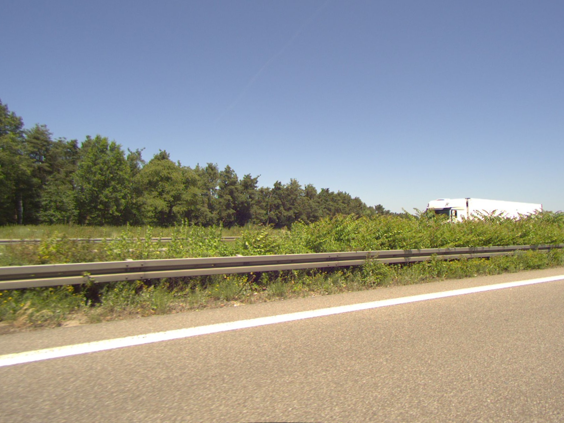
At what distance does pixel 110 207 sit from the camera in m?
56.1

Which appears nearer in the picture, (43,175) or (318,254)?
(318,254)

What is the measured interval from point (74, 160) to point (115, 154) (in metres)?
7.92

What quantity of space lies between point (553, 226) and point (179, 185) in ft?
181

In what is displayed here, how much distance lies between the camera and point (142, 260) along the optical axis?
558cm

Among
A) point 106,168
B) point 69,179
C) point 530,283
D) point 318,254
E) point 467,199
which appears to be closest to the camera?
point 318,254

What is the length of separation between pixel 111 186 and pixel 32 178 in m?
10.9

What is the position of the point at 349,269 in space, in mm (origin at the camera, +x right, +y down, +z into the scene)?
(1526, 1276, 7896)

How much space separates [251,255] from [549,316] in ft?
16.2

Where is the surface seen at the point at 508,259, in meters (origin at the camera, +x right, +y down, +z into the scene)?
(6.81, 1.38, 10.41)

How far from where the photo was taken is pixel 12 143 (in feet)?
141

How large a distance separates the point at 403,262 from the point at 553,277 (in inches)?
154

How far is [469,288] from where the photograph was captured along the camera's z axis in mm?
7286

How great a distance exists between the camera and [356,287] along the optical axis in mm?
7300

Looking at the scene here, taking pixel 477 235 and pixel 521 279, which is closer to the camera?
pixel 521 279

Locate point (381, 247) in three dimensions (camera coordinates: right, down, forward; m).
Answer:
(2.42, 0.84, 8.45)

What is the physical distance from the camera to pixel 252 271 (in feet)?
22.8

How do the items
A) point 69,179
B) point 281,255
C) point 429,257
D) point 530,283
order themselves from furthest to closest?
point 69,179 > point 429,257 > point 530,283 > point 281,255

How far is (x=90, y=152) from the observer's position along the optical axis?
5611 cm

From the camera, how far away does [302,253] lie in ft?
23.3

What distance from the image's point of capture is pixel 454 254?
9535 millimetres

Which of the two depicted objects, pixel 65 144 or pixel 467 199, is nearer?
pixel 467 199

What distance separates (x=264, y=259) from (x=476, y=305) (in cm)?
381
